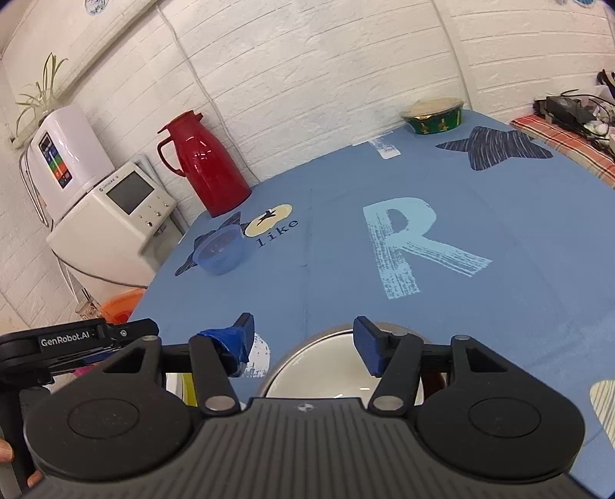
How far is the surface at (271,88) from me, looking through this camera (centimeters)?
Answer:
65.6 centimeters
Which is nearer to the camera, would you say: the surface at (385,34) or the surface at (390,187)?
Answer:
the surface at (390,187)
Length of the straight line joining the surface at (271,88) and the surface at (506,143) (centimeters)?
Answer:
56.6 centimeters
